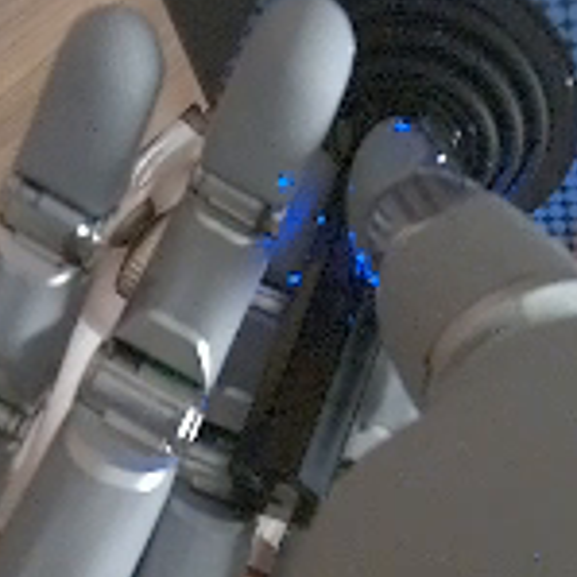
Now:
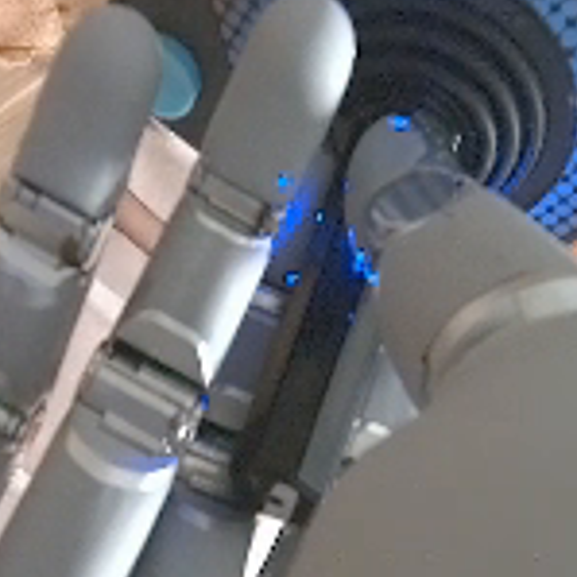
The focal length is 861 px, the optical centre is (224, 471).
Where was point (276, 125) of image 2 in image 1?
moved
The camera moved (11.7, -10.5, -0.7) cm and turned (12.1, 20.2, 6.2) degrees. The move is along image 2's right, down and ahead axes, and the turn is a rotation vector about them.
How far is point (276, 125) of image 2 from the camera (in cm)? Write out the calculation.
Same point in image 1: it moved, so can't triangulate
Estimated depth ~ 10.9 cm
